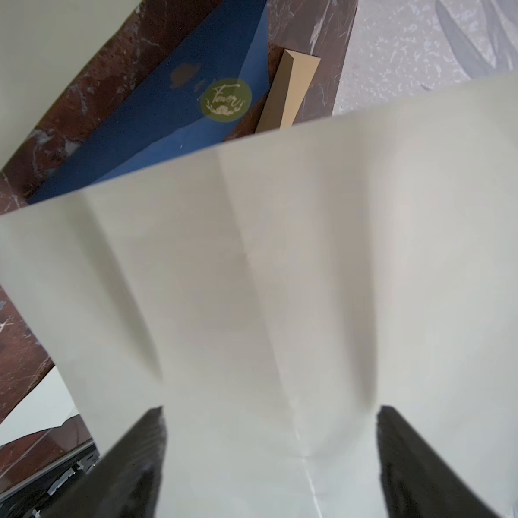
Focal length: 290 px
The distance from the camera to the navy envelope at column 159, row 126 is 0.172 metres.
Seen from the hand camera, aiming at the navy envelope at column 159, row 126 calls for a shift up.
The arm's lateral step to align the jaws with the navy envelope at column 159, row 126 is 0.066 metres left.
